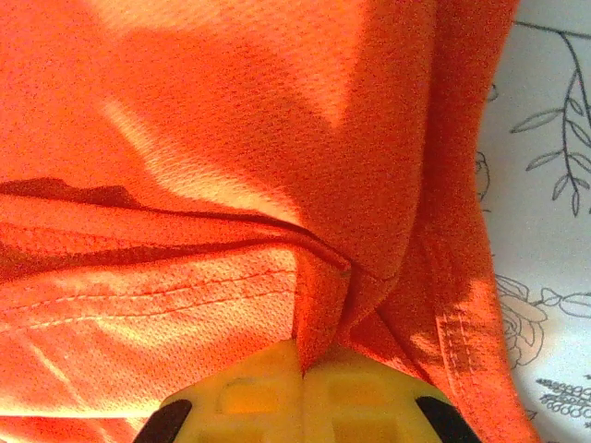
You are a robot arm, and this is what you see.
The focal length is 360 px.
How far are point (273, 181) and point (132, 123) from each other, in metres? approx. 0.035 metres
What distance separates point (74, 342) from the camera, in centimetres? approx. 9.8 centimetres
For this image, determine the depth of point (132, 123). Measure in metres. approx. 0.080 metres
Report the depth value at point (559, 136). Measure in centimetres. approx. 7.0 centimetres
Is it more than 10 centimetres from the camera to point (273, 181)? no
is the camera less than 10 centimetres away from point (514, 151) yes
